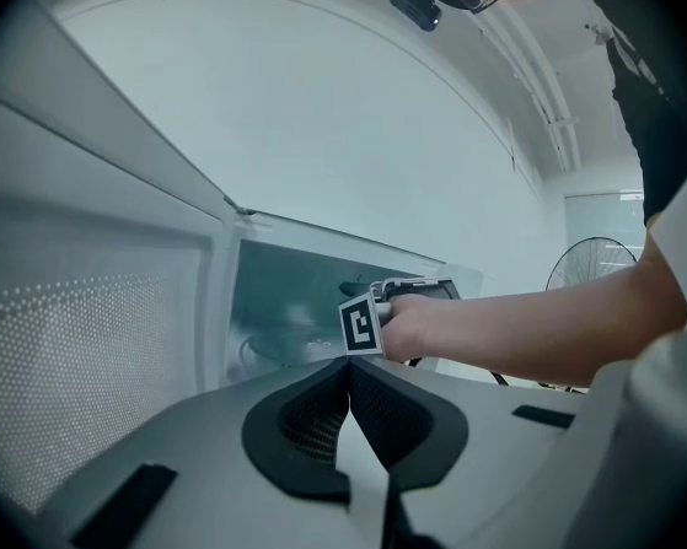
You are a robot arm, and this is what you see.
the spot at pixel column 309, row 151 distance from viewpoint:
47.3 cm
the spot at pixel column 309, row 151 distance from the spot at pixel column 387, row 195:
28.9 cm
distance to the spot at pixel column 371, row 101 minus distance to the spot at pixel column 299, row 296:
7.3 cm
dist the spot at pixel column 482, row 151 to the spot at pixel column 371, row 101:
80.4 cm
the spot at pixel column 387, row 195 camera range:
58.9 cm
depth to the spot at pixel column 482, row 151:
84.4 cm
the spot at pixel column 435, row 117 camera range:
67.1 cm
